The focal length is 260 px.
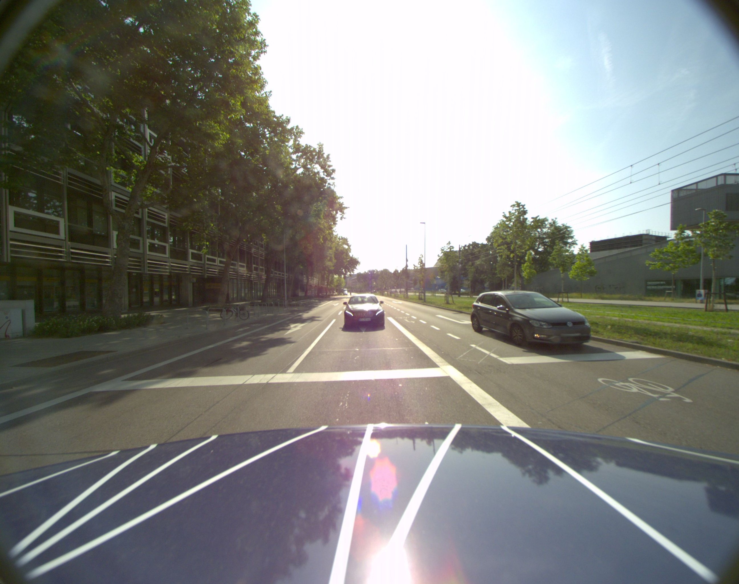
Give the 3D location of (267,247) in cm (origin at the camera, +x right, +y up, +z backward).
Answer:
(-1943, 883, -4847)

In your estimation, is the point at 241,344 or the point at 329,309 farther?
the point at 329,309

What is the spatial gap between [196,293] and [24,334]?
24912 millimetres

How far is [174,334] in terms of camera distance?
10738 millimetres

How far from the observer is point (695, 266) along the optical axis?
29.4 meters

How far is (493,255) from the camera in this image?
65695mm

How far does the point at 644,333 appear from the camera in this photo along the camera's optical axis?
23.1ft

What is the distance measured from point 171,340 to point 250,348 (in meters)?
3.61

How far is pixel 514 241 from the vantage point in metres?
13.9

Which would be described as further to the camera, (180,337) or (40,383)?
(180,337)

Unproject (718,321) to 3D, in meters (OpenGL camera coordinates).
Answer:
(14.05, -1.08, -10.48)

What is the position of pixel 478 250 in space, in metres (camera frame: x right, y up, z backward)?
(28.36, 11.66, -68.31)

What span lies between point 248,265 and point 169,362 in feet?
119

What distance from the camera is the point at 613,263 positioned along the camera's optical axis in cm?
3946

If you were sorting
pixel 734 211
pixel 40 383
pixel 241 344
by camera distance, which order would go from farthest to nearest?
pixel 734 211
pixel 241 344
pixel 40 383

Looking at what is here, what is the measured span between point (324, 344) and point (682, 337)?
10.1m

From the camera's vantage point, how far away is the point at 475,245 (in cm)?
7846

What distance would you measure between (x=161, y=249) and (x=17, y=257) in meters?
10.4

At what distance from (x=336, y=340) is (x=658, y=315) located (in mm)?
16033

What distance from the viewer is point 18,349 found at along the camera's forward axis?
7867 millimetres

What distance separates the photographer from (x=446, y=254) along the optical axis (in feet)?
76.8

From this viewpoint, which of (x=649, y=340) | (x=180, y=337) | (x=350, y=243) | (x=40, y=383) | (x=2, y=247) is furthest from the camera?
(x=350, y=243)

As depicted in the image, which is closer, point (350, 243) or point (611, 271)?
point (611, 271)
